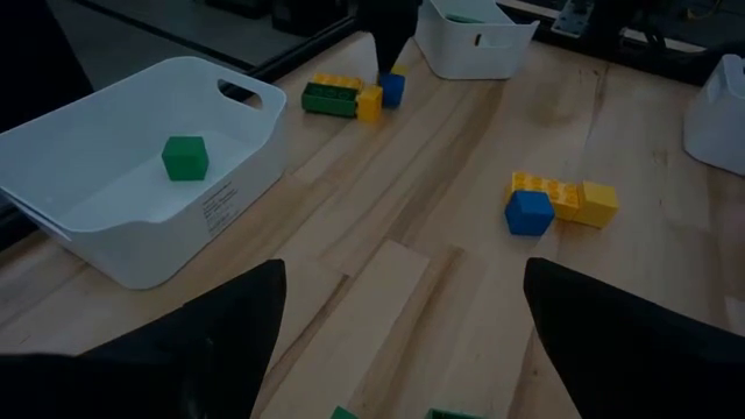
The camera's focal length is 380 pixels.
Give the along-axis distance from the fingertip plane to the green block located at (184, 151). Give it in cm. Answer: 23.8 centimeters
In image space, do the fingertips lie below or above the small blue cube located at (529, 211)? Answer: below
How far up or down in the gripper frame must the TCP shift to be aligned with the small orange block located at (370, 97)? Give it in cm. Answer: 3.3 centimeters up
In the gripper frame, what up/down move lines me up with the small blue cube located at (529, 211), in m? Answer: 0.055 meters down
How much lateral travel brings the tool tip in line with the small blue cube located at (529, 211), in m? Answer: 0.123 meters right
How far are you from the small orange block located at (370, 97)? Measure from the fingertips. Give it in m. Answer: 0.357 meters
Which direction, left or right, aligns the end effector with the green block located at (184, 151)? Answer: left
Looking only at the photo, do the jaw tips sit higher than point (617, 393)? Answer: yes
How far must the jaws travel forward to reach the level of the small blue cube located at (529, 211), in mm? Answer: 213 millimeters
